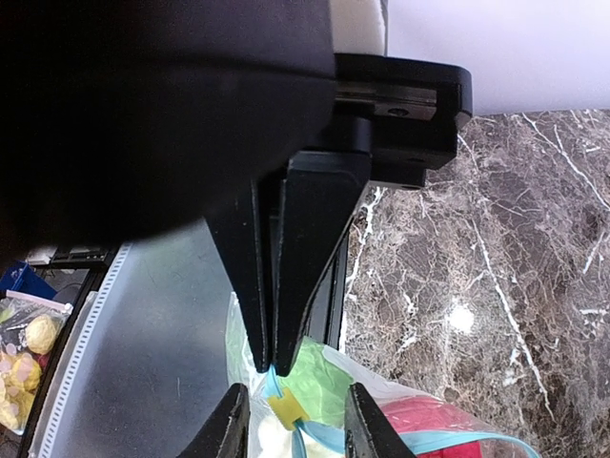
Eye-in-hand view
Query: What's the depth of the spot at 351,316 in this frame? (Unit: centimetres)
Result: 38.5
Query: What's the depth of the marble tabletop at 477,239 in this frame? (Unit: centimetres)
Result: 38.9
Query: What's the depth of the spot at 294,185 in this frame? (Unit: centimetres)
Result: 7.9
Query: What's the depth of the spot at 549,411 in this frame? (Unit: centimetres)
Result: 22.6
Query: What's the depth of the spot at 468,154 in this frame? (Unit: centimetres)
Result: 49.1
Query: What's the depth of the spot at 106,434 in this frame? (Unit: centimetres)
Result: 36.6
